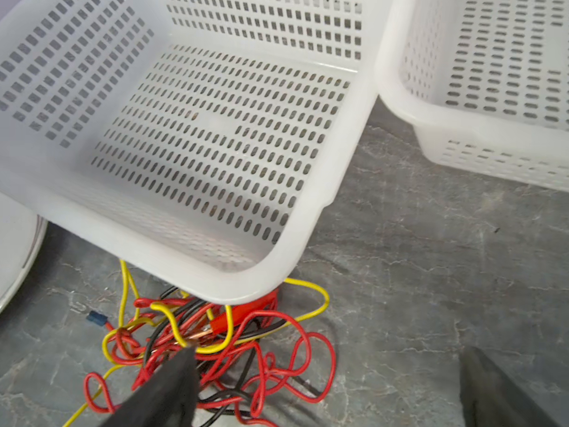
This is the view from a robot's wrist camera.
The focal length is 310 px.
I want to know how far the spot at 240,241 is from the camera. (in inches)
11.0

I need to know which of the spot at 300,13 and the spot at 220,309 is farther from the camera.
spot at 300,13

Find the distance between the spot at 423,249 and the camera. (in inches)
9.2

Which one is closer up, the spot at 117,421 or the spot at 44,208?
spot at 117,421

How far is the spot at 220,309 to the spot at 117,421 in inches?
6.3

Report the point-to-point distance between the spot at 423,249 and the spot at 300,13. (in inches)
9.6

